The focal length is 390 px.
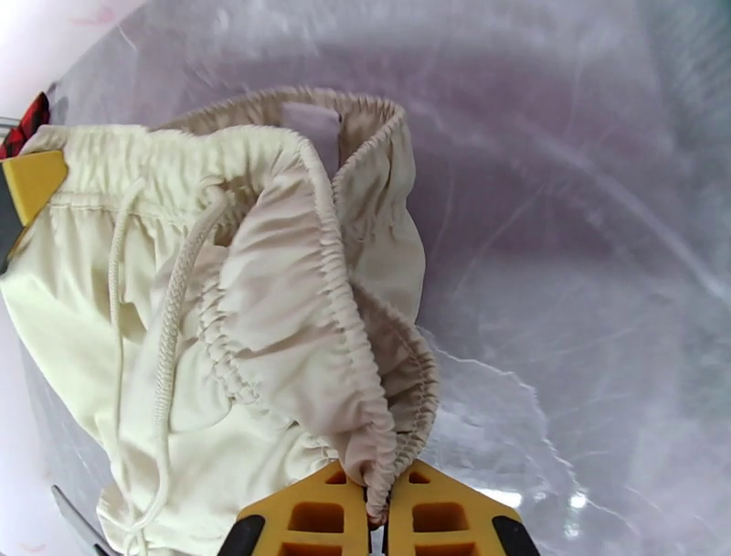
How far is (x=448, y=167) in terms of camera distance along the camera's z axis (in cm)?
15.7

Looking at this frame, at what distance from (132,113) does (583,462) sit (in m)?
0.379

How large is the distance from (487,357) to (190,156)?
146 millimetres

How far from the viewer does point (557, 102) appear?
0.450ft

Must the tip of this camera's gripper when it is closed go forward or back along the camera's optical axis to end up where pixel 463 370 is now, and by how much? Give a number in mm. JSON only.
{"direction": "forward", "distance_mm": 69}

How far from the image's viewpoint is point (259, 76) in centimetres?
19.2

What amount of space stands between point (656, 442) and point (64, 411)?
1.903 ft

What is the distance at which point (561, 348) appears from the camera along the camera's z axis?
144mm

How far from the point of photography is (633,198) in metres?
0.128

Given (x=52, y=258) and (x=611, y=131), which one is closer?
(x=611, y=131)

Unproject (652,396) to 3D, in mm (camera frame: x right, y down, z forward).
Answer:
(120, 51, 127)

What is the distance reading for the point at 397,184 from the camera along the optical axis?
128 millimetres

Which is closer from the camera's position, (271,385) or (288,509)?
(288,509)

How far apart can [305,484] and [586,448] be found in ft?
0.429

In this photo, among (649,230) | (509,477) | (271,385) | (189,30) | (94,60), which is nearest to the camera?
(271,385)

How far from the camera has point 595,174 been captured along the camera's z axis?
0.134 meters

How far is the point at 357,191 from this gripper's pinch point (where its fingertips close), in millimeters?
79

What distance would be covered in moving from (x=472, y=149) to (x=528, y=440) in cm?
12.8

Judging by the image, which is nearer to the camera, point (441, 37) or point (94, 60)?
point (441, 37)

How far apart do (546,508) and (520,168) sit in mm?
157

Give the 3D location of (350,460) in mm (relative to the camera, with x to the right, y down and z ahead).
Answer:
(-5, 38, 75)

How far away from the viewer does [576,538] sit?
13.9cm

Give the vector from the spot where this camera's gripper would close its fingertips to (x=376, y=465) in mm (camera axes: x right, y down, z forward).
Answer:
(-2, -12, -18)

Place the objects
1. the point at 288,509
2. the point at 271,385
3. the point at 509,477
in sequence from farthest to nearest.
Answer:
the point at 509,477, the point at 271,385, the point at 288,509

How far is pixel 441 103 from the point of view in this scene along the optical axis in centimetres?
15.6

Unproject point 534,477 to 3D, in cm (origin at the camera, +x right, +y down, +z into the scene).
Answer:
(7.3, 9.1, 14.8)

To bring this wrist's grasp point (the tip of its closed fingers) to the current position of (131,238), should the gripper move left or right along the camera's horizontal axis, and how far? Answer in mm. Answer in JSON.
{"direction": "left", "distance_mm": 122}
